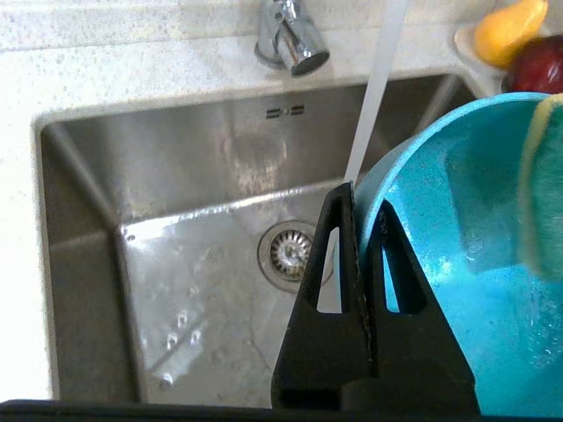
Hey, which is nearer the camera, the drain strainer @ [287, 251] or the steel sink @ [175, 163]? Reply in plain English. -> The steel sink is in front.
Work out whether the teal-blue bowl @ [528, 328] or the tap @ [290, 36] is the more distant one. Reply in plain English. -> The tap lies farther out.
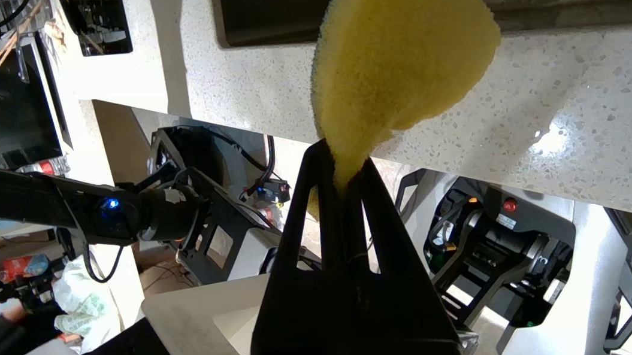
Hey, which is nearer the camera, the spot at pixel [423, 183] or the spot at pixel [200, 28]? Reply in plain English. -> The spot at pixel [200, 28] is in front.
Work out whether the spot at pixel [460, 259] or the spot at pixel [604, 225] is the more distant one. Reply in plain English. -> The spot at pixel [460, 259] lies farther out.
